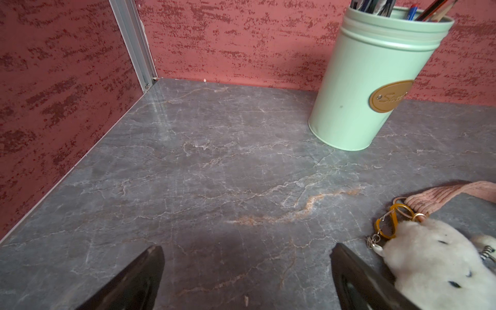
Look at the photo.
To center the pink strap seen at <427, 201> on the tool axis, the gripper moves 222 mm right and 57 mm down.
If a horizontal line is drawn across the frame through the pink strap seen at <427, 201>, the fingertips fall below it.
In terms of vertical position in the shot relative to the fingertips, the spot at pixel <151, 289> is further down.
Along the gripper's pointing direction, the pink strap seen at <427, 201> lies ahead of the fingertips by 102 mm.
